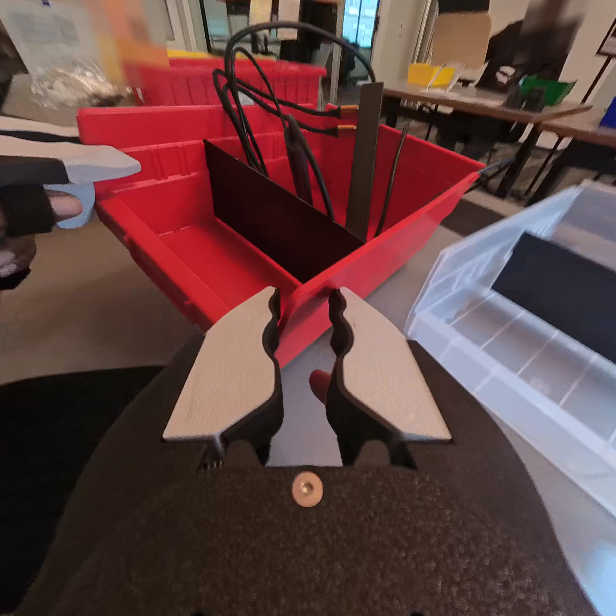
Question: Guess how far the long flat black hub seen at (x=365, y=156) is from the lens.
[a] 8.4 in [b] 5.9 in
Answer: a

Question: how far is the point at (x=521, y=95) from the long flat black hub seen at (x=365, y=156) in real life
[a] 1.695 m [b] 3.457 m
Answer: a

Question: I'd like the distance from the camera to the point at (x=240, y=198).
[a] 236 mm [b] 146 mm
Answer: a

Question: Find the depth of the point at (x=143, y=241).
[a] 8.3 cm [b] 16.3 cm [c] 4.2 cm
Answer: b

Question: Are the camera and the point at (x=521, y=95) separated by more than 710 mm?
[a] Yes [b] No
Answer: a

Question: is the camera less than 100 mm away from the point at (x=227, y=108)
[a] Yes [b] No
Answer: b

